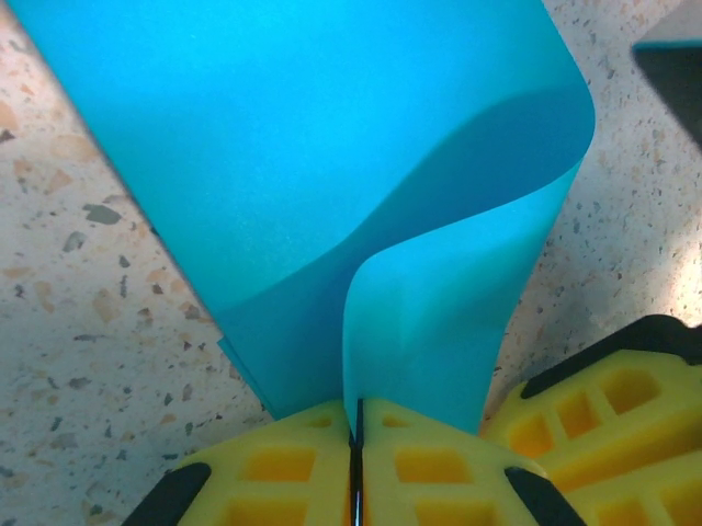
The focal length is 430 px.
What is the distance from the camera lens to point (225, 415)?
8.1cm

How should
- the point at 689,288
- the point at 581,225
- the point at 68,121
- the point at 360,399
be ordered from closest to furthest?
the point at 68,121, the point at 360,399, the point at 581,225, the point at 689,288

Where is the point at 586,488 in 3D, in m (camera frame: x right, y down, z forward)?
(0.044, 0.042, 0.079)

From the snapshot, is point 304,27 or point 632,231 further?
point 632,231

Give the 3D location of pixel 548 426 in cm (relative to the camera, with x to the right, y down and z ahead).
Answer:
(4.4, 3.7, 9.5)

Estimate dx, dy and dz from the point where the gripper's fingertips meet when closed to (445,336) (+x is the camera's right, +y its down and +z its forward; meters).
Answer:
(0.021, -0.017, 0.006)

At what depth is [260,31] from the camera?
0.074 m

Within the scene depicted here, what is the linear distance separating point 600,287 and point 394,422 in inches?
3.43

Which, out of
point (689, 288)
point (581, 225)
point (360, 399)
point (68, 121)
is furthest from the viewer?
point (689, 288)

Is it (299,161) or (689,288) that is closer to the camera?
(299,161)

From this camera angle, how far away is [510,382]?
11.6 cm

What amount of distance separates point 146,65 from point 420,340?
7.4 cm

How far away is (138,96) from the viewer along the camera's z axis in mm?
67

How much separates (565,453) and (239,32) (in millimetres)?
102

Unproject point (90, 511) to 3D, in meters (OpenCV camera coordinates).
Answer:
(-0.045, 0.043, 0.073)

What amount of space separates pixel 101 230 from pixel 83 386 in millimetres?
26

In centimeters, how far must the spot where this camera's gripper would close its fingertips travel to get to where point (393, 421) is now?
1.7

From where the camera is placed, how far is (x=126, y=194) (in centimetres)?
6.9

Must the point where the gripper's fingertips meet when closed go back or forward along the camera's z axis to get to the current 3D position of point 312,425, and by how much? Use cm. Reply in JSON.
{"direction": "back", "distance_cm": 1.8}

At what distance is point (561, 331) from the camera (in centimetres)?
12.3

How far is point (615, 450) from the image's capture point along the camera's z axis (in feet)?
0.270

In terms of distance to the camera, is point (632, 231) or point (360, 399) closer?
point (360, 399)

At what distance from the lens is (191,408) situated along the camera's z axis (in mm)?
78

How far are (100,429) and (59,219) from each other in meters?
0.036

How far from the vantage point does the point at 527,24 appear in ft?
0.325

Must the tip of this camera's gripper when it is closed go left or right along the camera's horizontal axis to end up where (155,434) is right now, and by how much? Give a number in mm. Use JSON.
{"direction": "left", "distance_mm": 36}
